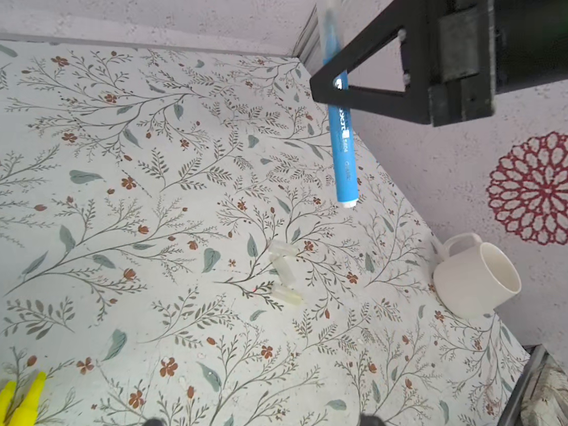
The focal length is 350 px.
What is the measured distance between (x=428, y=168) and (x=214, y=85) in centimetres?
44.9

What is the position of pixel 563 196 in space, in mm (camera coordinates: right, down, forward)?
(451, -23, 578)

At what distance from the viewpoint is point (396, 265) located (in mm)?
534

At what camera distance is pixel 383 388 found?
1.297ft

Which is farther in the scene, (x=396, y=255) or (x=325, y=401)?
(x=396, y=255)

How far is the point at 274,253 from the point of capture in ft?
1.398

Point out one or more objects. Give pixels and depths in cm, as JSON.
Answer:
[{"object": "white mug", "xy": [477, 281], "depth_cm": 51.4}, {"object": "blue pen", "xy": [342, 148], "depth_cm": 23.2}]

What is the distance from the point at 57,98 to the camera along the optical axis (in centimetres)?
39.9

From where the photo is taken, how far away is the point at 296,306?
399mm

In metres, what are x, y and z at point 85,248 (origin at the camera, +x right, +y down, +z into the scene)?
(-0.188, 0.033, 0.319)

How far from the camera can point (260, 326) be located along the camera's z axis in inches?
14.29

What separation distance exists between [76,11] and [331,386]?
1.851 ft

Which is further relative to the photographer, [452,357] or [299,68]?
[299,68]

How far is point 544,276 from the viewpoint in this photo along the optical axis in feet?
2.004

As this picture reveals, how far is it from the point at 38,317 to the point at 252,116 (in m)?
0.399

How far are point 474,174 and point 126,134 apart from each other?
600 millimetres

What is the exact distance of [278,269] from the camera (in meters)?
0.414

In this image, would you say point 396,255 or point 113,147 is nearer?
point 113,147
